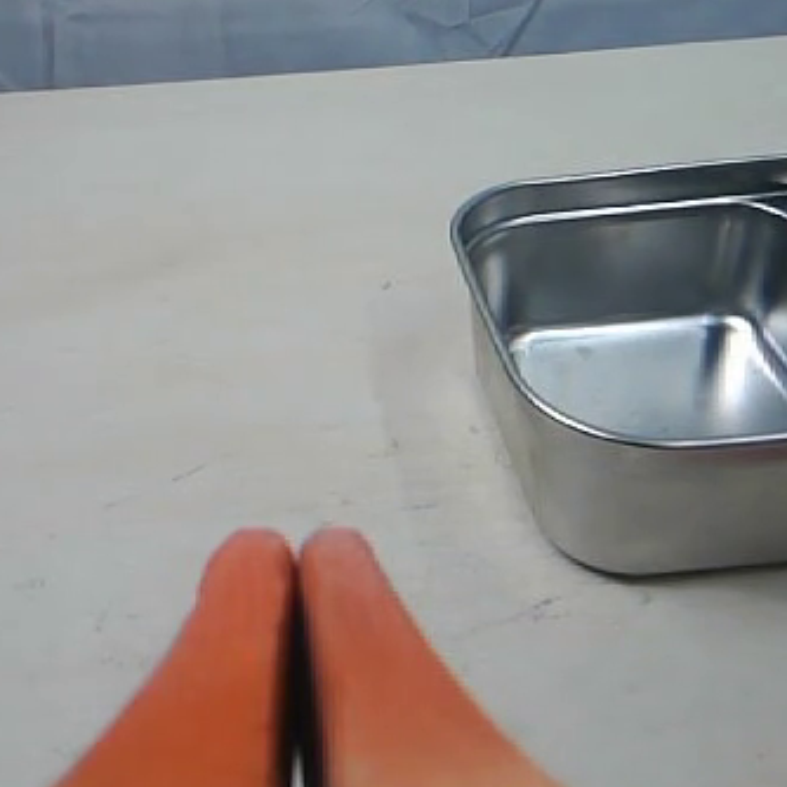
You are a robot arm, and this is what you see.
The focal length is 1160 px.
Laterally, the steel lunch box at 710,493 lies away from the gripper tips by 11.2 centimeters to the right.
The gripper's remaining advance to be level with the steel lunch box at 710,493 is 17.3 centimeters.
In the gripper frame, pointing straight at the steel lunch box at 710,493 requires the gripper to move down.
